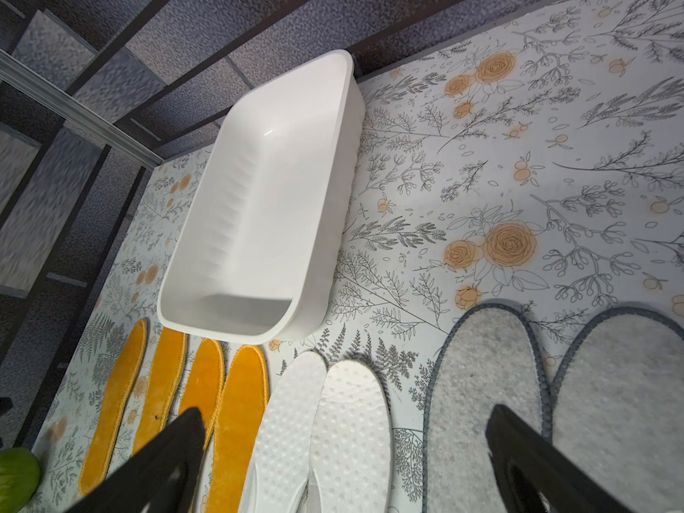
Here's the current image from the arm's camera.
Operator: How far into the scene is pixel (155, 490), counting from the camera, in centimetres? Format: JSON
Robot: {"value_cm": 7}
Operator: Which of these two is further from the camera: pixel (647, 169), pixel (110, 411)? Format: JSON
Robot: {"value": "pixel (110, 411)"}
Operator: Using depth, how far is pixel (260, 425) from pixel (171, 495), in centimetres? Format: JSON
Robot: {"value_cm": 24}
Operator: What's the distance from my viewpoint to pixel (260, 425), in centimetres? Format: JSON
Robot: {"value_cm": 30}
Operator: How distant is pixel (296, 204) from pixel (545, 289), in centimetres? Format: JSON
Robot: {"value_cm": 30}
